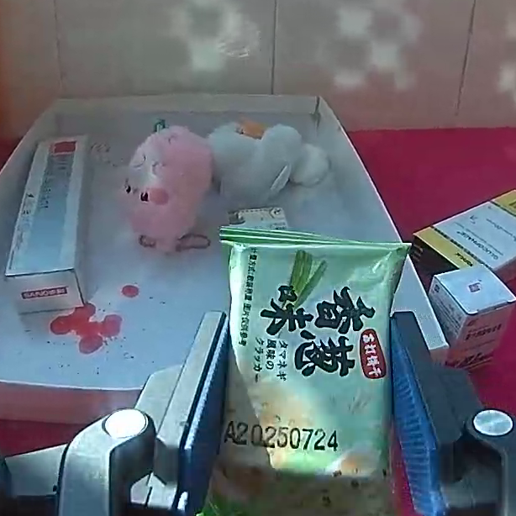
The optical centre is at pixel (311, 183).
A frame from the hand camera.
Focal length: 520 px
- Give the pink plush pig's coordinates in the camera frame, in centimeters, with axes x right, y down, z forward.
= (-8.5, -0.7, 30.7)
